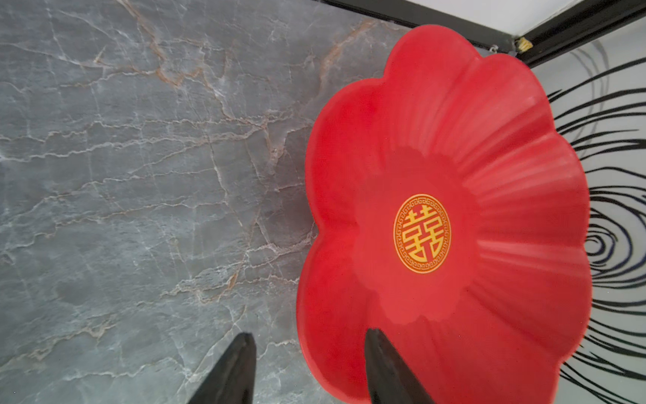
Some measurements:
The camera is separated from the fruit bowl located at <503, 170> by 8.9 inches.
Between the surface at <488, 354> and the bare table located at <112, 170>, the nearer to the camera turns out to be the bare table located at <112, 170>.
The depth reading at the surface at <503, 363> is 7.9 inches.
